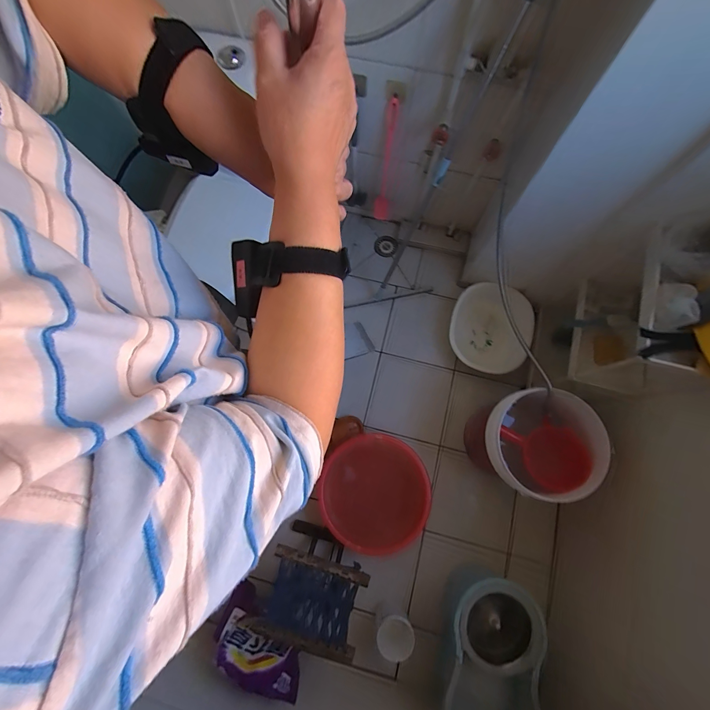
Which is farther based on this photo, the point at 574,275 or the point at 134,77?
the point at 574,275

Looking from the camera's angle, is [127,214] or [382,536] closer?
[127,214]

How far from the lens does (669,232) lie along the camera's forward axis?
0.763 metres

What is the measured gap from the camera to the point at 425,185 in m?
1.239

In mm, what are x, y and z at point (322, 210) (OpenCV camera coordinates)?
(-25, -111, 252)

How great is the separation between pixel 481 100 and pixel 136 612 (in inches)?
44.95

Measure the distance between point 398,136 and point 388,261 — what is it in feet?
1.614

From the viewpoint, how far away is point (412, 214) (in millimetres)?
1400

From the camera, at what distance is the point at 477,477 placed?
1.210 meters

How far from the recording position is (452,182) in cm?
117.6

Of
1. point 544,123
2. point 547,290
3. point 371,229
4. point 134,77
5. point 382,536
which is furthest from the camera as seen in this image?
point 371,229

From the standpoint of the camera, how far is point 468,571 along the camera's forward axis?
1152 mm

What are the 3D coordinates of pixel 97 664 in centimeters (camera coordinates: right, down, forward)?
(-8.7, 10.4, 11.0)

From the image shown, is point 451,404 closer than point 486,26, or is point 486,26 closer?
point 486,26

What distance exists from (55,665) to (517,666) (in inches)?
47.91

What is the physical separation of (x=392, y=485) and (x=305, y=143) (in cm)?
106.4

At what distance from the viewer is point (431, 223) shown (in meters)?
1.409

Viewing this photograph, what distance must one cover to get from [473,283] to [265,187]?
1.179 meters

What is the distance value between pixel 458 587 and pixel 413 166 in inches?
58.84

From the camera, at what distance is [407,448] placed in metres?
1.114

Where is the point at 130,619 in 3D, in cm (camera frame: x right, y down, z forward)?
(-8.1, 9.6, 11.8)

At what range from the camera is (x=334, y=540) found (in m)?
1.181

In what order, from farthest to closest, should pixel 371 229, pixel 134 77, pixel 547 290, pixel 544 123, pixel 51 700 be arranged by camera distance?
pixel 371 229
pixel 547 290
pixel 544 123
pixel 134 77
pixel 51 700
